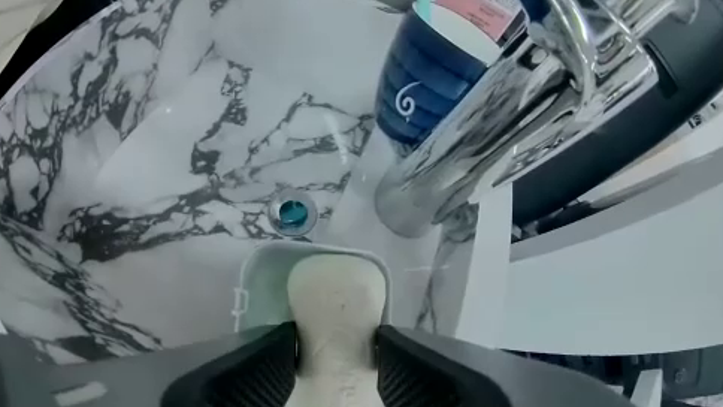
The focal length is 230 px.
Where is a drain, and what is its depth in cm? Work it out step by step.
Position in the image: (292, 213)
Opposite edges: (275, 196), (308, 229)
Size in the image = √((308 - 275)² + (229 - 196)²) = 47 px
Physical size ≈ 5.8 cm
Distance from the camera = focal length · physical size / size in the image = 230 · 5.8 / 47 = 28.4 cm
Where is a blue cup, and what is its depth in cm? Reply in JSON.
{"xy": [427, 77], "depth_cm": 12.1}
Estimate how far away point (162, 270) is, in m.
0.21
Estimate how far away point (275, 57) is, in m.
0.30
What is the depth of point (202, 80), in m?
0.31
